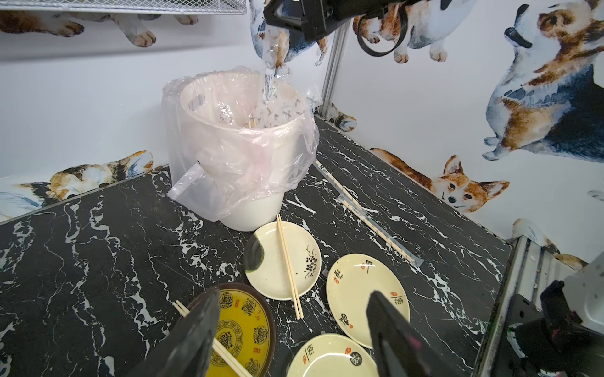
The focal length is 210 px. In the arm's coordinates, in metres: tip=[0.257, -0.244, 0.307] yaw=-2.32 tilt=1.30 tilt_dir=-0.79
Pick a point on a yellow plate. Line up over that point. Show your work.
Yellow plate: pixel (248, 329)
Going straight down, the gripper lands: below the picture
Gap right in the picture ≈ -0.031 m
Gap up in the picture ≈ 0.066 m
Picture right, in the arm's axes = (cos(yaw), sin(yaw)) = (cos(-2.32), sin(-2.32)) = (-0.681, -0.732)
Picture up, in the arm's axes = (-sin(yaw), cos(yaw)) = (0.732, -0.681)
Move = gap right × picture right + gap up × picture up = -0.031 × (-0.681, -0.732) + 0.066 × (0.732, -0.681) = (0.069, -0.022) m
New position = tip + move = (0.257, -0.244) + (0.069, -0.022) = (0.326, -0.266) m
Distance to move = √(0.069² + (-0.022)²) = 0.072 m
Lined up before the move (within 0.02 m)? 0.072 ≥ 0.02, so no
